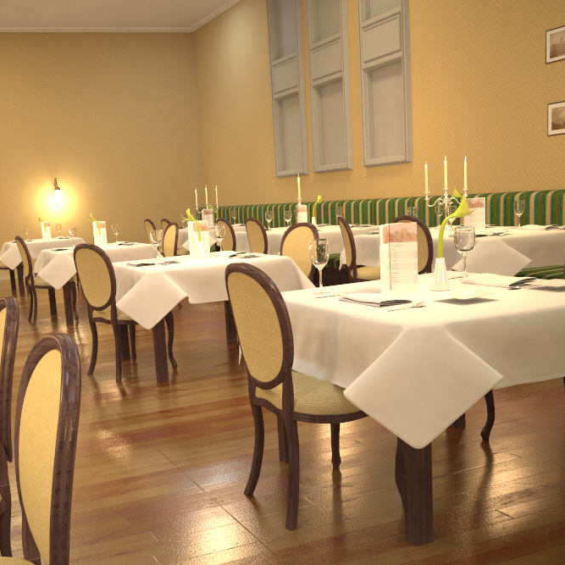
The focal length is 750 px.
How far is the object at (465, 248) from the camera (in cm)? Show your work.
Opposite edges: (463, 226), (463, 278)
Physical size ≈ 22.3 cm
Size in pixels = 278 - 226 = 52 px
Depth = focal length × physical size / size in pixels = 750 × 22.3 / 52 = 321.6 cm
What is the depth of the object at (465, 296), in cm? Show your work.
Opposite edges: (440, 295), (497, 295)
Physical size ≈ 20.7 cm
Size in pixels = 497 - 440 = 57 px
Depth = focal length × physical size / size in pixels = 750 × 20.7 / 57 = 272.4 cm
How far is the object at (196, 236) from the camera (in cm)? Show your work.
Opposite edges: (189, 208), (193, 258)
Physical size ≈ 36.7 cm
Size in pixels = √((193 - 189)² + (258 - 208)²) = 50 px
Depth = focal length × physical size / size in pixels = 750 × 36.7 / 50 = 550.5 cm
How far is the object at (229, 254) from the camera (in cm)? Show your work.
Opposite edges: (212, 253), (250, 254)
Physical size ≈ 28.0 cm
Size in pixels = √((250 - 212)² + (254 - 253)²) = 38 px
Depth = focal length × physical size / size in pixels = 750 × 28.0 / 38 = 552.6 cm
